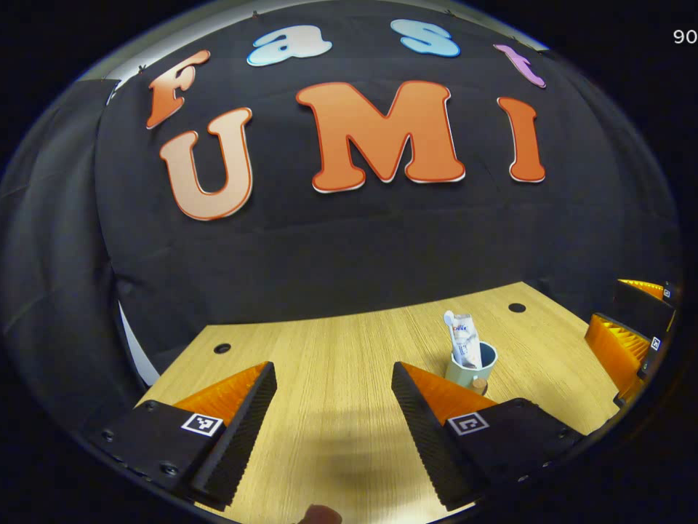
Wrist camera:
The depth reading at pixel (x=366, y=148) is 45.5 cm.
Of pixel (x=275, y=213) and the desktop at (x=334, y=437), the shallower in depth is the desktop at (x=334, y=437).
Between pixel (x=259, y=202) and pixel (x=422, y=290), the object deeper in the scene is pixel (x=422, y=290).
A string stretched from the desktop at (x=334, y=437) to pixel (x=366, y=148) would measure 63.5 cm.
